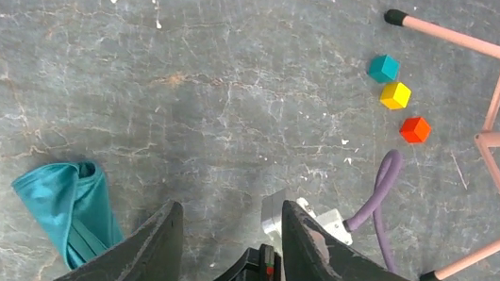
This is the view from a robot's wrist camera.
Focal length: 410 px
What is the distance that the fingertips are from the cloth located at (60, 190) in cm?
25.1

